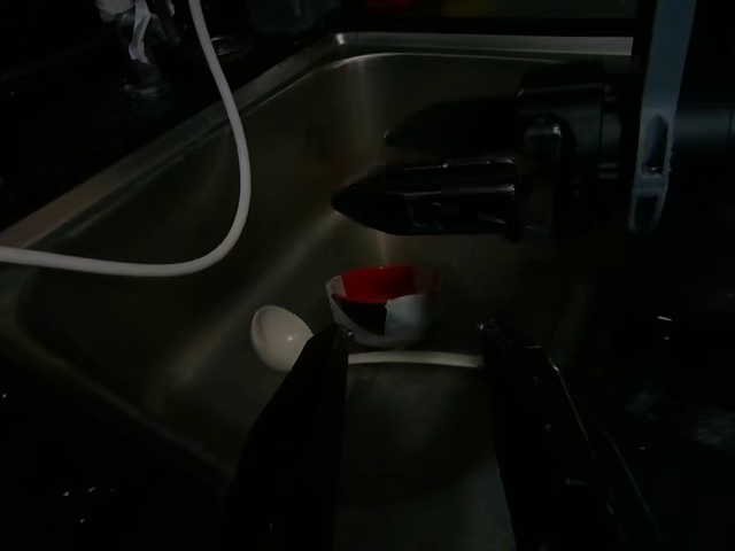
farther from camera (the surface at (64,59) vs the surface at (265,108)): the surface at (265,108)
the surface at (426,290) depth estimate: 45.1 centimeters
real distance the surface at (64,59) to the surface at (216,338): 28.8 centimeters
depth at the surface at (216,338): 47.2 centimeters
